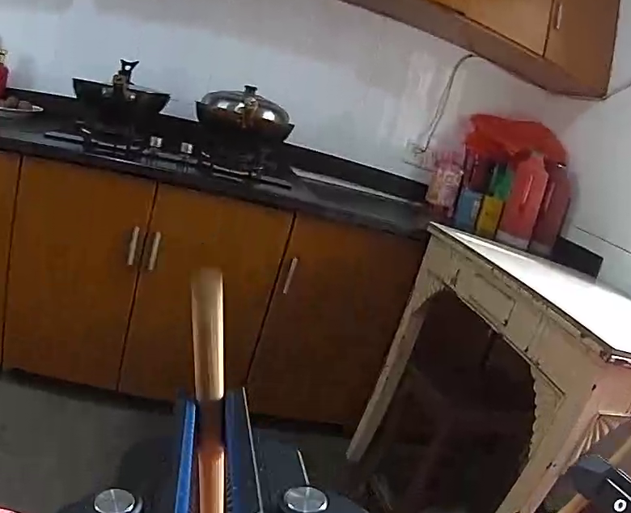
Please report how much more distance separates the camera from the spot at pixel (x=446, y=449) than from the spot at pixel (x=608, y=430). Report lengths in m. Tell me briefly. It's 0.38m deeper.
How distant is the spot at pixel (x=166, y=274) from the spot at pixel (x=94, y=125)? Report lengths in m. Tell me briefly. Best guess: 0.57m.
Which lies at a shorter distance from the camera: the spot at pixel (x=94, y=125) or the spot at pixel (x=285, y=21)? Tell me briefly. It looks like the spot at pixel (x=94, y=125) is nearer.
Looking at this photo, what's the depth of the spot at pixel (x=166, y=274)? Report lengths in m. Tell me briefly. Roughly 1.33m from the viewpoint.
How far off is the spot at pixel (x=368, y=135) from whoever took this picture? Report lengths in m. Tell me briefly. I'd say 1.95m.
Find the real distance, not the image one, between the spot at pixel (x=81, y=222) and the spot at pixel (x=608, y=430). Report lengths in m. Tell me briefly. Approximately 1.33m.
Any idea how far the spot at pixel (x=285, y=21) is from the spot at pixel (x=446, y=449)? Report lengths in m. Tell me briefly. About 1.53m.
